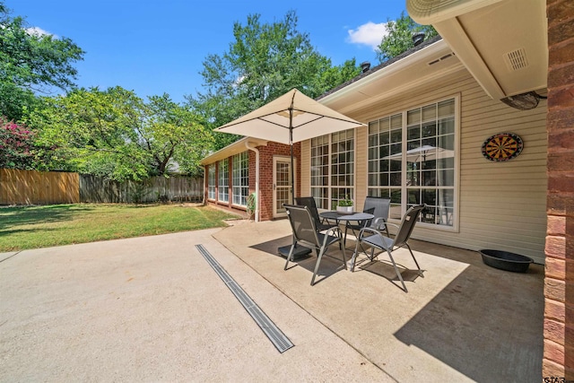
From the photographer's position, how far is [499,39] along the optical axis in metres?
2.26

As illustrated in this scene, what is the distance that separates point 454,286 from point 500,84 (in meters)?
2.88

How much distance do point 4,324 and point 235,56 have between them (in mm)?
19880

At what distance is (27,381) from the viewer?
1482 millimetres

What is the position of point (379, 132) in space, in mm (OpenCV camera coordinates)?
(2292, -1462, 5457)

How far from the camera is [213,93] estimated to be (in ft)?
57.8

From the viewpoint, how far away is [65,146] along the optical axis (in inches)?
456

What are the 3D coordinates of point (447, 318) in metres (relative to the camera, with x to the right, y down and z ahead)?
(1.52, 1.21, 2.09)

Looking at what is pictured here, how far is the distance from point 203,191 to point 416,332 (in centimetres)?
1557

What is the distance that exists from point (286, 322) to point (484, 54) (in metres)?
3.58

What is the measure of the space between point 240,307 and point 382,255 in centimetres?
268

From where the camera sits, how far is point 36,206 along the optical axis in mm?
11062

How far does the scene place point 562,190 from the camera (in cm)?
102

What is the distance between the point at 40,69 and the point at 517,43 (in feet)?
81.2

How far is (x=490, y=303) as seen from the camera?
7.64ft

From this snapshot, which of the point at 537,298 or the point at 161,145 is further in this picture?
the point at 161,145

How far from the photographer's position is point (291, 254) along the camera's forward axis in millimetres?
3268

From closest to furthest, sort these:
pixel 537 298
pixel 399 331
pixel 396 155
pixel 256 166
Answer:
pixel 399 331 → pixel 537 298 → pixel 396 155 → pixel 256 166

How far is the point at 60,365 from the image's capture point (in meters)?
1.62

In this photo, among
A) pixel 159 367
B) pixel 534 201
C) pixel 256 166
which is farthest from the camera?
pixel 256 166

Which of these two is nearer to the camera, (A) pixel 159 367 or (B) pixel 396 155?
(A) pixel 159 367

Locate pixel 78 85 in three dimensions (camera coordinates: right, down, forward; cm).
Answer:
(-1631, -828, 1728)

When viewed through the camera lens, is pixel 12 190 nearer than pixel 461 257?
No
